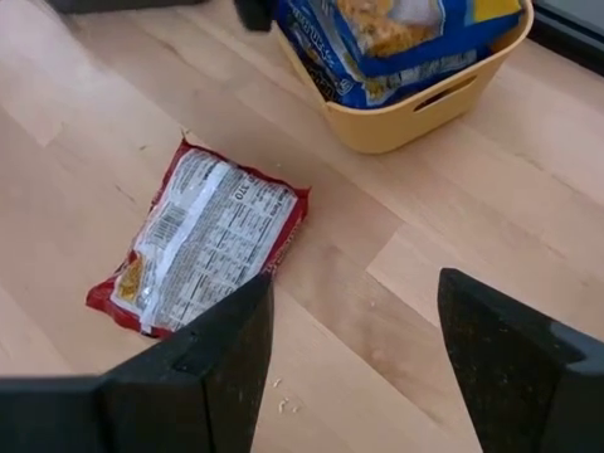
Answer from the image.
> hmm, the yellow bin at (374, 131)... left of my hand or right?
Right
> Give the vertical distance between the gripper's pointing direction and the yellow bin in the hand-mounted camera view. No need to be exact.
19mm up
> How far to go forward till I'm level with the yellow bin? No need to be exact.
Roughly 184mm
